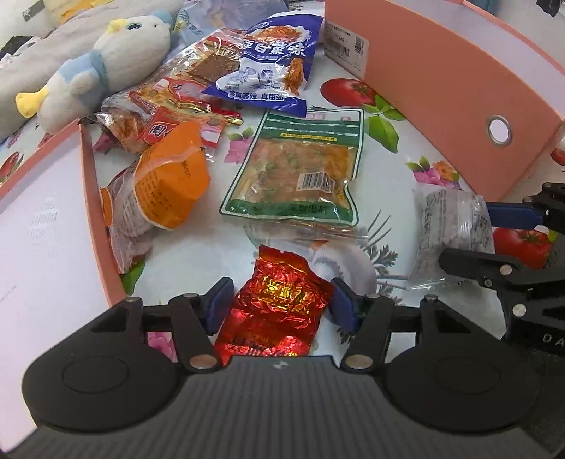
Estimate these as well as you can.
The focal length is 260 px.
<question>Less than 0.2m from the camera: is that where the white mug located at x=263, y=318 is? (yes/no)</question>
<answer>Can't see any white mug</answer>
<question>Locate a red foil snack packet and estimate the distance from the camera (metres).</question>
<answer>x=279, y=304, 0.144m</answer>
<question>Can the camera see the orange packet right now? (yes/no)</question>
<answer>Yes</answer>
